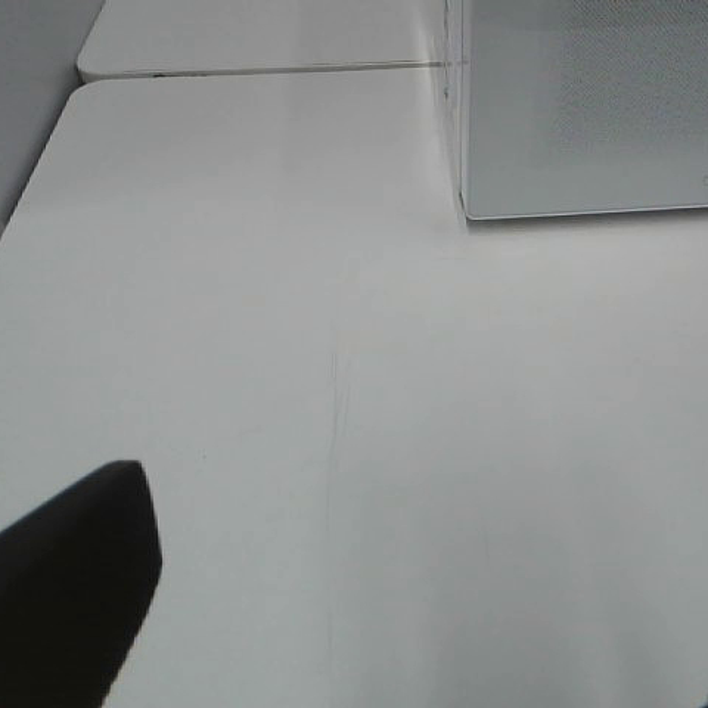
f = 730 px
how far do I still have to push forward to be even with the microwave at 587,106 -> 0.396m.
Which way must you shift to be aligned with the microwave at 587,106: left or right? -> Right.
